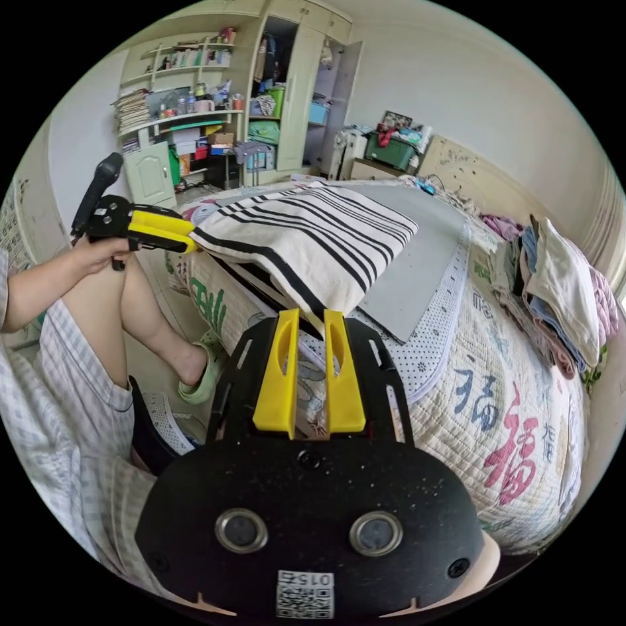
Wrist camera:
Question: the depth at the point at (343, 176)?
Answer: The camera is 2016 millimetres from the point at (343, 176).

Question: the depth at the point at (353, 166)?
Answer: The camera is 1785 millimetres from the point at (353, 166).

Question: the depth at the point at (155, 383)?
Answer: The camera is 599 millimetres from the point at (155, 383).

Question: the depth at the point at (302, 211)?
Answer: The camera is 298 millimetres from the point at (302, 211).

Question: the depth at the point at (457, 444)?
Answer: The camera is 171 millimetres from the point at (457, 444).

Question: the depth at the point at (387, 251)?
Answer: The camera is 283 millimetres from the point at (387, 251).

